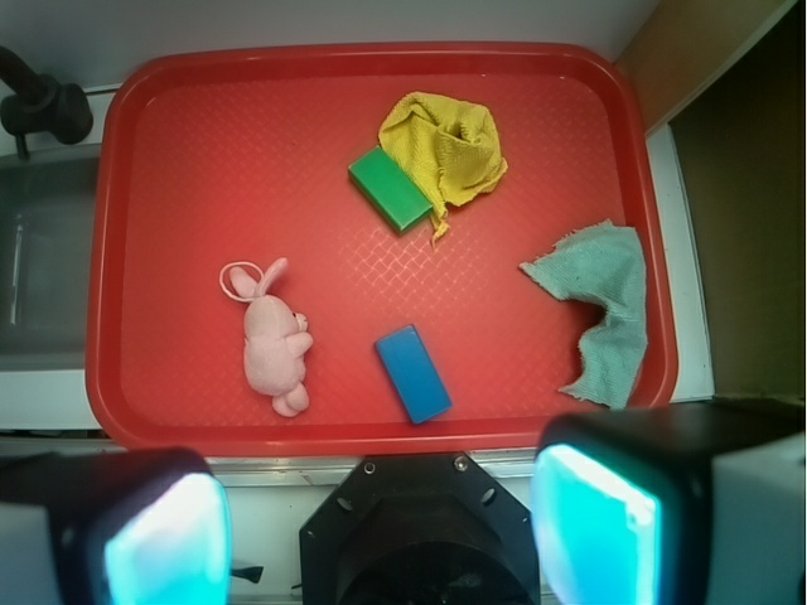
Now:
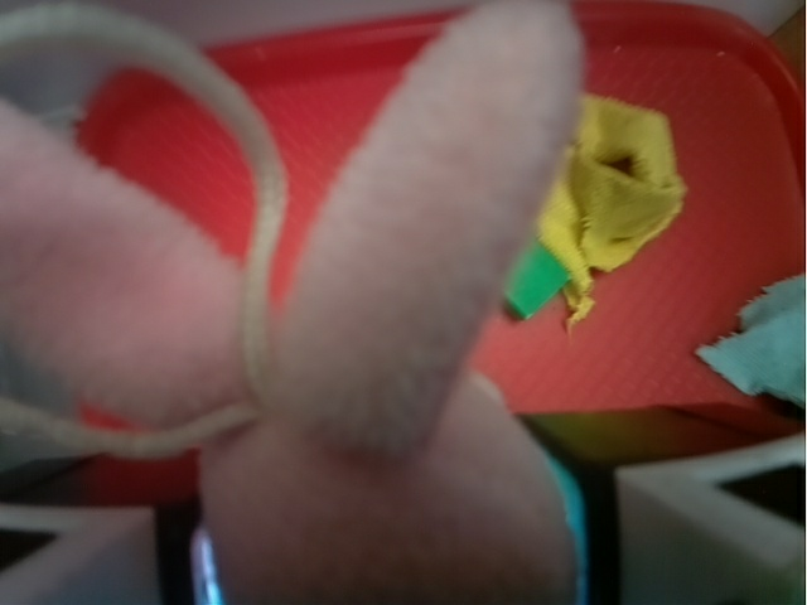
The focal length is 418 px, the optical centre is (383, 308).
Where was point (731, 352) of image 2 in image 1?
[545, 267]
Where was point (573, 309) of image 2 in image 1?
[435, 229]
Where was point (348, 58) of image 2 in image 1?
[309, 66]
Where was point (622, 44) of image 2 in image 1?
[487, 71]
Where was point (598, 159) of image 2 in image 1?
[446, 130]
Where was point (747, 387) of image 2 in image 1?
[557, 293]
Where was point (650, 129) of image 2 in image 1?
[475, 112]
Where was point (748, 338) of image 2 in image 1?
[556, 257]
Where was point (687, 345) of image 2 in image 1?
[515, 262]
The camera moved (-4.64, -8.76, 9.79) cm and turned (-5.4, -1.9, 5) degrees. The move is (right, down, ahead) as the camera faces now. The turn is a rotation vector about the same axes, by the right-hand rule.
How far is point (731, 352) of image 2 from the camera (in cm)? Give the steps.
In image 1: (545, 267)
Lens distortion: too large to triangulate
Depth ≈ 18.7 cm
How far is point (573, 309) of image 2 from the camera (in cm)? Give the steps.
In image 1: (435, 229)
Lens distortion: small
Without the rotation = (435, 229) rotated by (5.4, 1.9, -5) degrees = (441, 182)
Disparity in x = 441 - 573 = -132 px
Pixels from centre = 441 - 383 = 58 px
Depth = (focal length * move right - pixels from centre * move ahead) / disparity = (418 * (-4.64) - 58 * 9.79) / (-132) = (-1939.52 - 567.82) / (-132) = -2507.34 / (-132) = 19.0 cm
